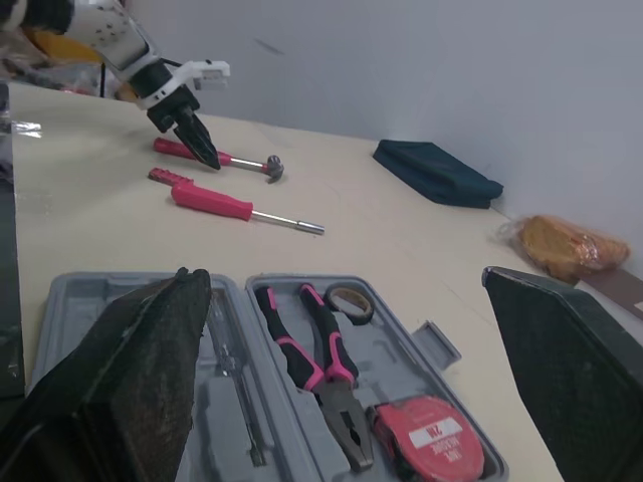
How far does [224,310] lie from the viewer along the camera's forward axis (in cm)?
29.2

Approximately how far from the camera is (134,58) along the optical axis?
1.482 feet

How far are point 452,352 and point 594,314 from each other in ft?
0.890

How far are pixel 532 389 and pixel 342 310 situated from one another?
263mm

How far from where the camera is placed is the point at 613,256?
610 mm

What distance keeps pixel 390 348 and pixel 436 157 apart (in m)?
0.621

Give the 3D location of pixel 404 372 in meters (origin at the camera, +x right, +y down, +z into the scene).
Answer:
(0.064, 0.098, 0.301)

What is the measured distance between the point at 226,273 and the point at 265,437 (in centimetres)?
16.7

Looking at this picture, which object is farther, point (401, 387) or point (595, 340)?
point (401, 387)

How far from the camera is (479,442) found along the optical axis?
25.8 centimetres

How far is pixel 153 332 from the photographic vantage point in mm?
66

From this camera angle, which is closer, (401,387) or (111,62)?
(401,387)

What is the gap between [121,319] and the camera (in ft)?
0.224

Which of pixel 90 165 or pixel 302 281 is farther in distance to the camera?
pixel 90 165

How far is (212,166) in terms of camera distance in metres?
0.523

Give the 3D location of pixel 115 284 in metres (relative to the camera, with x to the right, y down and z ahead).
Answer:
(-0.139, 0.028, 0.269)

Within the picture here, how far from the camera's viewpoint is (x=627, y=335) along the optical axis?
63 millimetres

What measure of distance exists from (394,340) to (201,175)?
31.9 centimetres

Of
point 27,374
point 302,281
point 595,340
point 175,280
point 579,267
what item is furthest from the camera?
point 579,267

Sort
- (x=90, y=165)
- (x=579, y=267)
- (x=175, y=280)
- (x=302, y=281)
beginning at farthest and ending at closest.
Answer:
(x=579, y=267), (x=90, y=165), (x=302, y=281), (x=175, y=280)

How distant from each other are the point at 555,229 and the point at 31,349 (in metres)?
0.669

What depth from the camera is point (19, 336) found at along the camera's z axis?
229 millimetres

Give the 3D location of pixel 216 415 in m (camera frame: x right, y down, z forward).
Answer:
(-0.057, 0.095, 0.219)
